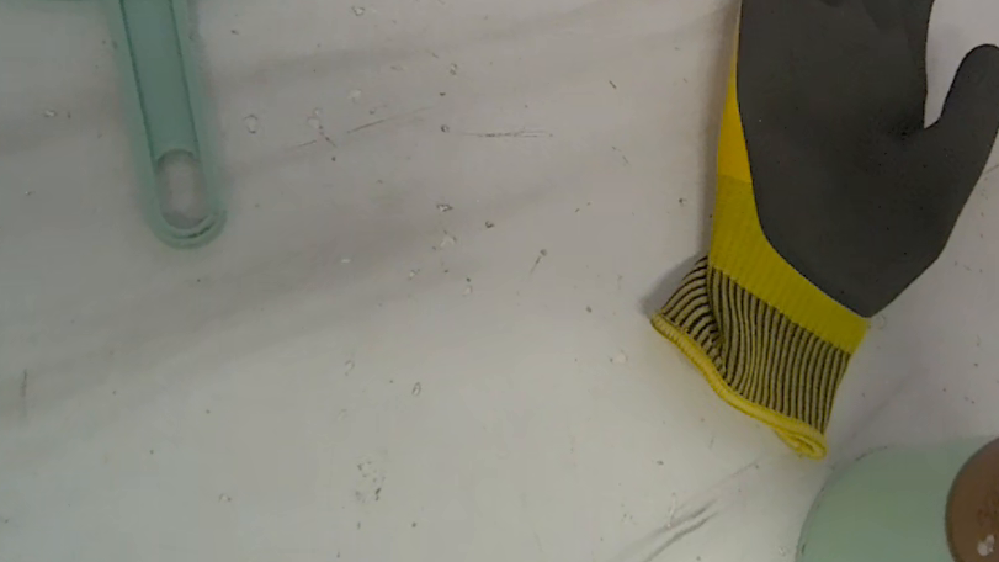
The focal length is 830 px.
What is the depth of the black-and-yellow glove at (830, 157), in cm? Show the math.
Physical span ≈ 10.2 cm
Edge pixels: (721, 129), (968, 194)
Apparent span = √((968 − 721)² + (194 − 129)²) = 255 px
Distance = focal length × physical span ÷ apparent span = 830 × 10.2 ÷ 255 = 33.2 cm
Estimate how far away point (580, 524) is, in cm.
26.0
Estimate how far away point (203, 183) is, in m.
0.246
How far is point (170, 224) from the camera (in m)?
0.242
